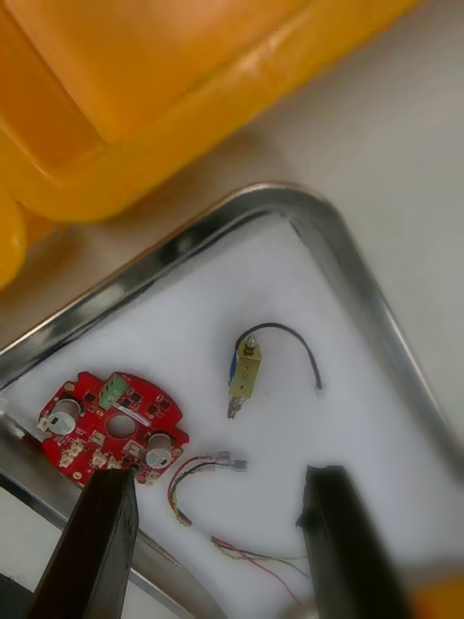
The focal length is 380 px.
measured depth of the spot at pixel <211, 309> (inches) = 9
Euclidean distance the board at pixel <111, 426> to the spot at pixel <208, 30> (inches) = 9
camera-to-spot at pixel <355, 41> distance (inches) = 4
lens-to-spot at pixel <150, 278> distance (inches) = 7
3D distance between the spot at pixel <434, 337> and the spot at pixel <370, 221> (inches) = 4
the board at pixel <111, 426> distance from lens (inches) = 10
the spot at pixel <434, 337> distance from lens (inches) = 9
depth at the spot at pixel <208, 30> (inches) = 6
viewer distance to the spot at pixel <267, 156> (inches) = 7
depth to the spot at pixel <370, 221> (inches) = 8
